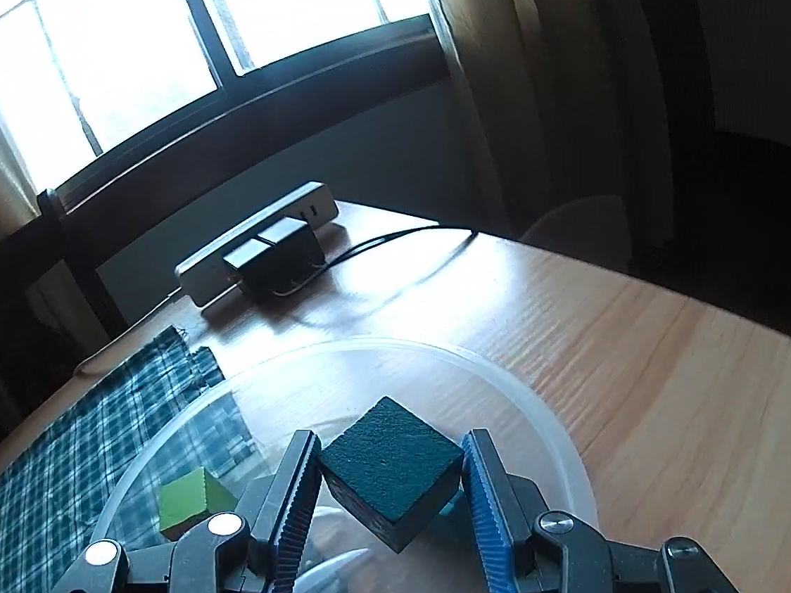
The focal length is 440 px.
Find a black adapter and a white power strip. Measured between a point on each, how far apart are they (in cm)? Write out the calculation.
Black adapter: at (284, 254), depth: about 37.5 cm
White power strip: at (202, 276), depth: about 39.7 cm
Offset in the image plane: about 9.3 cm
Depth offset = 39.7 - 37.5 = 2.2 cm
Straight-line distance = sqrt(offset in the image plane^2 + depth offset^2) = sqrt(9.3^2 + 2.2^2) = 9.6 cm
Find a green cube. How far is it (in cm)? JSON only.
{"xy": [190, 499], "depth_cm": 17.3}
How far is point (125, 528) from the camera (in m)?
0.207
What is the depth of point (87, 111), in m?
0.608
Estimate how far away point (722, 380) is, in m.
0.160
